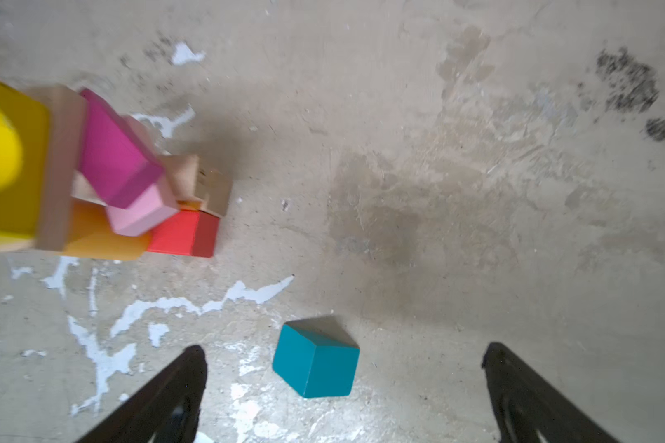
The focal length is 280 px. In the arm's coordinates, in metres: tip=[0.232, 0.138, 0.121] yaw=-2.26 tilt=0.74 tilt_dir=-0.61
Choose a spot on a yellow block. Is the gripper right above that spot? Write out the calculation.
Yellow block: pixel (95, 241)
Going straight down, the gripper lands at: (352, 321)
Offset right in the image: about -0.138 m
Offset up in the image: about 0.046 m
Image right, in the arm's axes = (cos(yaw), sin(yaw)) = (cos(-2.26), sin(-2.26)) = (-0.636, -0.772)
Image up, in the arm's axes = (-sin(yaw), cos(yaw)) = (0.772, -0.636)
Move = offset right * image right + offset up * image up = -0.138 * (-0.636, -0.772) + 0.046 * (0.772, -0.636) = (0.123, 0.077) m
Goal = tip + move = (0.232, 0.138) + (0.123, 0.077) = (0.355, 0.215) m
Length of the move = sqrt(0.123^2 + 0.077^2) = 0.145 m
Lined up (within 0.02 m)? 0.145 >= 0.02, so no
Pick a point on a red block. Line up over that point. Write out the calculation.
Red block: pixel (185, 236)
Going straight down, the gripper lands at: (352, 321)
Offset right in the image: about -0.111 m
Offset up in the image: about 0.053 m
Image right, in the arm's axes = (cos(yaw), sin(yaw)) = (cos(-2.26), sin(-2.26)) = (-0.636, -0.772)
Image up, in the arm's axes = (-sin(yaw), cos(yaw)) = (0.772, -0.636)
Move = offset right * image right + offset up * image up = -0.111 * (-0.636, -0.772) + 0.053 * (0.772, -0.636) = (0.112, 0.052) m
Goal = tip + move = (0.232, 0.138) + (0.112, 0.052) = (0.344, 0.190) m
Length of the move = sqrt(0.112^2 + 0.052^2) = 0.123 m
Lined up before moving (within 0.02 m)? 0.123 >= 0.02, so no
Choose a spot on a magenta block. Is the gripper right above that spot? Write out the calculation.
Magenta block: pixel (119, 167)
Going straight down, the gripper lands at: (352, 321)
Offset right in the image: about -0.113 m
Offset up in the image: about 0.077 m
Image right, in the arm's axes = (cos(yaw), sin(yaw)) = (cos(-2.26), sin(-2.26)) = (-0.636, -0.772)
Image up, in the arm's axes = (-sin(yaw), cos(yaw)) = (0.772, -0.636)
Move = offset right * image right + offset up * image up = -0.113 * (-0.636, -0.772) + 0.077 * (0.772, -0.636) = (0.131, 0.038) m
Goal = tip + move = (0.232, 0.138) + (0.131, 0.038) = (0.363, 0.176) m
Length of the move = sqrt(0.131^2 + 0.038^2) = 0.136 m
Lined up (within 0.02 m)? 0.136 >= 0.02, so no
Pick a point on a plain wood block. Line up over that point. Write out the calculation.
Plain wood block: pixel (64, 104)
Going straight down, the gripper lands at: (352, 321)
Offset right in the image: about -0.136 m
Offset up in the image: about 0.104 m
Image right, in the arm's axes = (cos(yaw), sin(yaw)) = (cos(-2.26), sin(-2.26)) = (-0.636, -0.772)
Image up, in the arm's axes = (-sin(yaw), cos(yaw)) = (0.772, -0.636)
Move = offset right * image right + offset up * image up = -0.136 * (-0.636, -0.772) + 0.104 * (0.772, -0.636) = (0.167, 0.039) m
Goal = tip + move = (0.232, 0.138) + (0.167, 0.039) = (0.399, 0.177) m
Length of the move = sqrt(0.167^2 + 0.039^2) = 0.171 m
Lined up before moving (within 0.02 m)? 0.171 >= 0.02, so no
